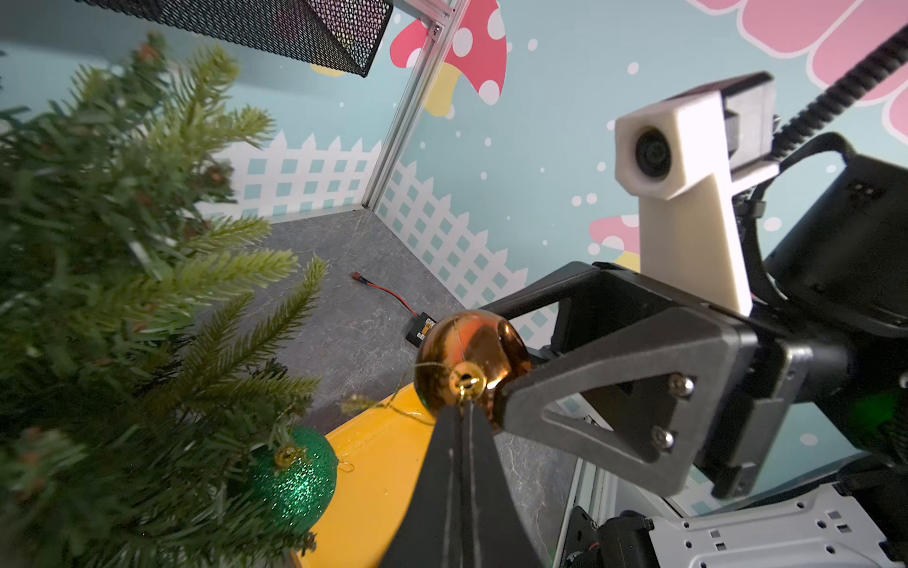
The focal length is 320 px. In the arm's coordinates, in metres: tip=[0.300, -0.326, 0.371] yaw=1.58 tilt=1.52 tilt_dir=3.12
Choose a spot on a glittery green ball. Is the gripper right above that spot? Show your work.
Glittery green ball: pixel (298, 488)
Going straight down, the gripper lands at: (458, 455)
Error right in the picture ≈ -0.033 m
Error up in the picture ≈ 0.035 m, ignoring height (the point only appears below the landing spot because of the viewpoint)
Picture right, in the arm's axes = (cos(yaw), sin(yaw)) = (cos(1.58), sin(1.58)) = (-0.009, 1.000)
Picture up, in the arm's axes = (-sin(yaw), cos(yaw)) = (-1.000, -0.009)
Move = error right · picture right + error up · picture up = -0.033 · (-0.009, 1.000) + 0.035 · (-1.000, -0.009) = (-0.035, -0.033) m
Target = tip + move = (0.300, -0.326) + (-0.035, -0.033) = (0.265, -0.359) m
Length of the move = √((-0.035)² + (-0.033)²) = 0.048 m
Lined up (within 0.02 m)? 0.048 ≥ 0.02, so no
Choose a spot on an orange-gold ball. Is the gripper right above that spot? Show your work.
Orange-gold ball: pixel (471, 358)
Going straight down, the gripper lands at: (458, 455)
Error right in the picture ≈ -0.001 m
Error up in the picture ≈ 0.028 m
Picture right, in the arm's axes = (cos(yaw), sin(yaw)) = (cos(1.58), sin(1.58)) = (-0.009, 1.000)
Picture up, in the arm's axes = (-sin(yaw), cos(yaw)) = (-1.000, -0.009)
Move = error right · picture right + error up · picture up = -0.001 · (-0.009, 1.000) + 0.028 · (-1.000, -0.009) = (-0.028, -0.001) m
Target = tip + move = (0.300, -0.326) + (-0.028, -0.001) = (0.272, -0.327) m
Length of the move = √((-0.028)² + (-0.001)²) = 0.028 m
Lined up (within 0.02 m)? 0.028 ≥ 0.02, so no
